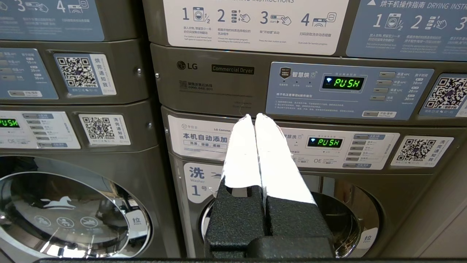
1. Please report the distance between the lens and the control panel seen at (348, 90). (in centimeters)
42.5 centimeters
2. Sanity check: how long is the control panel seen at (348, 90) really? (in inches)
11.1 inches
